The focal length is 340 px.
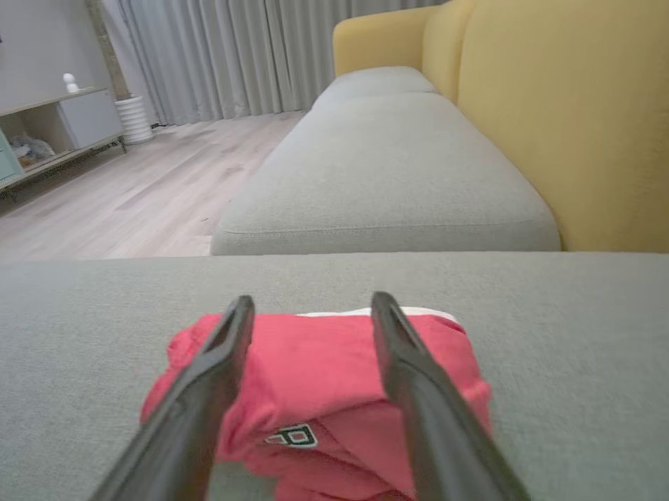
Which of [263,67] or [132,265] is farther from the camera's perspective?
[263,67]

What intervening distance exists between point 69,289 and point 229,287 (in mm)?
202

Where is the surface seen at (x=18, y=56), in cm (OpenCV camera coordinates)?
(-216.4, -134.9, 221.8)

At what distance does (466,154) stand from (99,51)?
3549 millimetres

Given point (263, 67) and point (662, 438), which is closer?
point (662, 438)

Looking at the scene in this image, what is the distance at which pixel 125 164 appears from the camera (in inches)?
95.87

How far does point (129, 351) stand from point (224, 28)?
3.756 meters

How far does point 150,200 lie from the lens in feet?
5.741

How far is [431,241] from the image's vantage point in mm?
509

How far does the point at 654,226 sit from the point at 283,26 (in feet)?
11.499

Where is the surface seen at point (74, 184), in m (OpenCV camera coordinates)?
(-1.710, -0.439, 2.158)

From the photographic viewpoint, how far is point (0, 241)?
1497 mm

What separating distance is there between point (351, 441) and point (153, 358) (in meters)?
0.184

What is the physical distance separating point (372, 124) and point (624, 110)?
590mm

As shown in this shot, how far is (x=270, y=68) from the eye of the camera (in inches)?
132.55

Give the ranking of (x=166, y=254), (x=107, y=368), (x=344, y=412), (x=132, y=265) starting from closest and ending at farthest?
(x=344, y=412) → (x=107, y=368) → (x=132, y=265) → (x=166, y=254)

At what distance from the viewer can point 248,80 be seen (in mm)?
3429

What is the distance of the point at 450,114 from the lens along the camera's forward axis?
1.020m

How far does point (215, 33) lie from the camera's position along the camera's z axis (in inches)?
128.10

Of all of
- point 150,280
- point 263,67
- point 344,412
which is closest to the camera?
point 344,412

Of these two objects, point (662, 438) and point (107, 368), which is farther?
point (107, 368)

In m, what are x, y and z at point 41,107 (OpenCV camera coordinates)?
(-1.935, -0.955, 2.156)

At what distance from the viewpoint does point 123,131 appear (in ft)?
8.892
